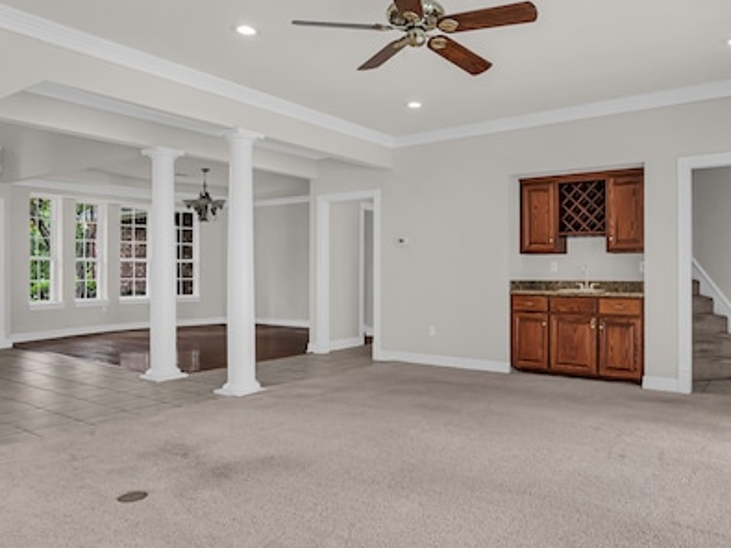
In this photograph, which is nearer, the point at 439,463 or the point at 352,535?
the point at 352,535

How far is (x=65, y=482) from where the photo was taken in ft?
11.1

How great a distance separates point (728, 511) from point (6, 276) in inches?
383

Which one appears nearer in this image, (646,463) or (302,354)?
(646,463)

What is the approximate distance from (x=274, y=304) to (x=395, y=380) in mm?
5979

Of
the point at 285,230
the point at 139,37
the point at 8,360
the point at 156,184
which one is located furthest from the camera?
the point at 285,230

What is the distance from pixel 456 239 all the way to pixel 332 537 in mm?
4732

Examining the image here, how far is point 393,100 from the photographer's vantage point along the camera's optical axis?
18.9ft

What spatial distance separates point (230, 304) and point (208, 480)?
2.67 meters

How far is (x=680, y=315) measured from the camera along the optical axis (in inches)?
205

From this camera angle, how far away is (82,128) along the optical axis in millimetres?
5711

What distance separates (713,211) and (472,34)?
4242 mm

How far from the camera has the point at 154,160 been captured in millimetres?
6610

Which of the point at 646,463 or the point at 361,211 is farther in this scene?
the point at 361,211

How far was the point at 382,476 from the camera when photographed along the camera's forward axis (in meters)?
3.27

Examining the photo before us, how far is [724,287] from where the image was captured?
635 centimetres

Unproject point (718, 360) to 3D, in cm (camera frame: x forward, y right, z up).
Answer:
(597, 385, -94)

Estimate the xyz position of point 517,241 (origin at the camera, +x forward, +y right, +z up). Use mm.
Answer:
(6539, 1752, 373)

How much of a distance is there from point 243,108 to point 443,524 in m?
4.27

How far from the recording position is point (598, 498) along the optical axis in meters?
2.82

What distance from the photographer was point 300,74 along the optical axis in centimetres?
508

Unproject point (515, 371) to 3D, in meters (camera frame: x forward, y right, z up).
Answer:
(6.42, 1.70, -1.09)

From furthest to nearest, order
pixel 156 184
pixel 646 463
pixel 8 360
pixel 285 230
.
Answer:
pixel 285 230
pixel 8 360
pixel 156 184
pixel 646 463
